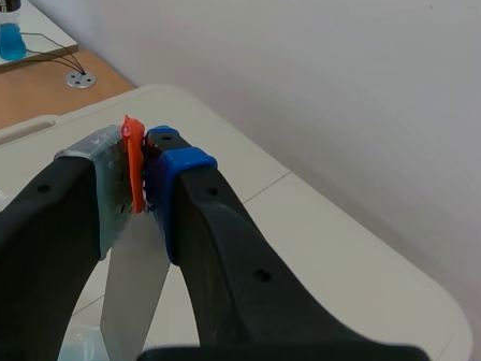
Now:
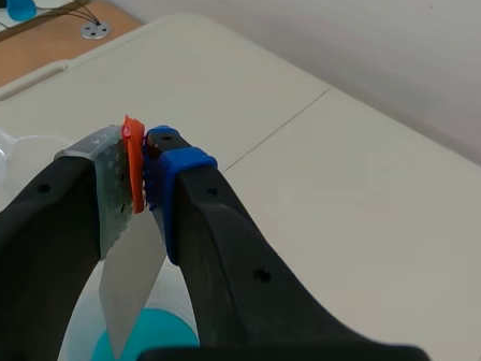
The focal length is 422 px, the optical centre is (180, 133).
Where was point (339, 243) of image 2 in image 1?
hidden
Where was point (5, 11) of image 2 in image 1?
out of view
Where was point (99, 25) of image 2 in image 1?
[84, 74]
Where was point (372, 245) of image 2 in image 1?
hidden
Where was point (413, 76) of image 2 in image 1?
[363, 168]
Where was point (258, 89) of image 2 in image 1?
[226, 166]
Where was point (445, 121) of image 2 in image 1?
[387, 211]
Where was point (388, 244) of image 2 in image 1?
hidden
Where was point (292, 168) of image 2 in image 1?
hidden
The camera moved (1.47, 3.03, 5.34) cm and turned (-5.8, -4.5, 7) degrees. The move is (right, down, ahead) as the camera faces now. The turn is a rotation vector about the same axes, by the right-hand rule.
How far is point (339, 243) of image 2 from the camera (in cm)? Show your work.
In image 1: hidden, so can't triangulate
Depth by eye ≈ 37.8 cm
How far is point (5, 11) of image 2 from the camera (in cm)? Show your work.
In image 1: out of view, so can't triangulate
Depth by eye ≈ 105.5 cm
